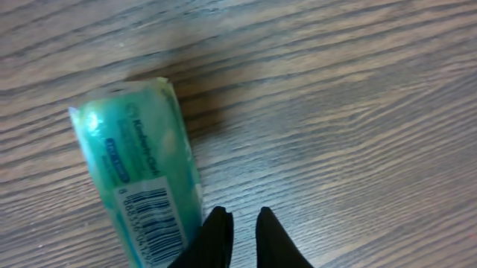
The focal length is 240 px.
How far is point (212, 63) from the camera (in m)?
0.115
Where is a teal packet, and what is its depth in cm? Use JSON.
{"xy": [127, 118], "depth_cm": 7.2}
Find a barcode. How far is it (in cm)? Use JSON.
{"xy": [147, 208], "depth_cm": 8.1}
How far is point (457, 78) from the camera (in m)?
0.136
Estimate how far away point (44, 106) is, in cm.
11.0
